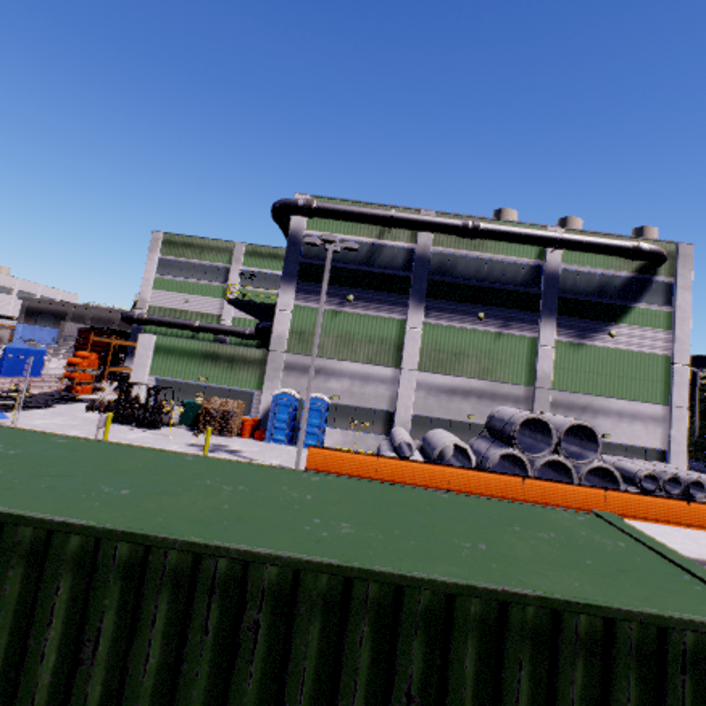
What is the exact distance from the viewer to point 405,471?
21952 mm

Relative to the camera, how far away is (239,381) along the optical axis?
1246 inches

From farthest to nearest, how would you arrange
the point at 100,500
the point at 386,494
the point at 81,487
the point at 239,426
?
the point at 239,426, the point at 386,494, the point at 81,487, the point at 100,500

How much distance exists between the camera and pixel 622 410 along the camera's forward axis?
1215 inches

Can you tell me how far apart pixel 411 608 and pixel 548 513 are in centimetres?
228

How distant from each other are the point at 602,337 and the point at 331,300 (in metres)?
16.6

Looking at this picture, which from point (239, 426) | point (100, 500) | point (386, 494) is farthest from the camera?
point (239, 426)

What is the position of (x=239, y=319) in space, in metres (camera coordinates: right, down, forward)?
(-10.47, -3.24, 47.95)

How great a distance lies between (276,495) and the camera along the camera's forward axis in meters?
3.79

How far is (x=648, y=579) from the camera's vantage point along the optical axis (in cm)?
308

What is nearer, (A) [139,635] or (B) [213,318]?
(A) [139,635]

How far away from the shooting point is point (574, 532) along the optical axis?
12.9ft

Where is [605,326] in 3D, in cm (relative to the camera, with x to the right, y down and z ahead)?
(1535, -171, 3107)

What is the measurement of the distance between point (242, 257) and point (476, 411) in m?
27.4

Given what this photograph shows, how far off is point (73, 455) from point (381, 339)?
27.6m

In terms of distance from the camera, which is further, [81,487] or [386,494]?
[386,494]

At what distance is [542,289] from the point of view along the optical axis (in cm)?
3112

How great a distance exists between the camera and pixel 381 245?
104 ft

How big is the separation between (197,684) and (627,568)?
8.06 ft

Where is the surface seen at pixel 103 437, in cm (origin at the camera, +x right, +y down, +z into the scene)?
(-1043, 343, 2251)

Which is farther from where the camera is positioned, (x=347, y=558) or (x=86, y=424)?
(x=86, y=424)

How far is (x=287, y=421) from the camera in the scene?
29.6m

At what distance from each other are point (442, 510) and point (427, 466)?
60.3ft
